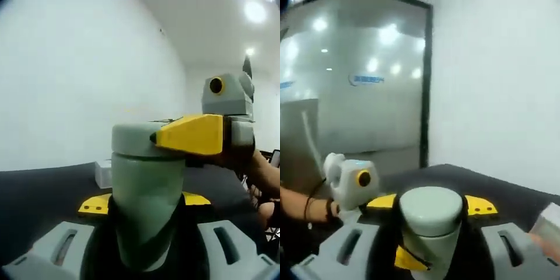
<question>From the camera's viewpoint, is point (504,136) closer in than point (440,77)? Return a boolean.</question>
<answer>true</answer>
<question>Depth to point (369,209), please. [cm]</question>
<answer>8 cm</answer>
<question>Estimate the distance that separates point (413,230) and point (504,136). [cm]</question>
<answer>51 cm</answer>
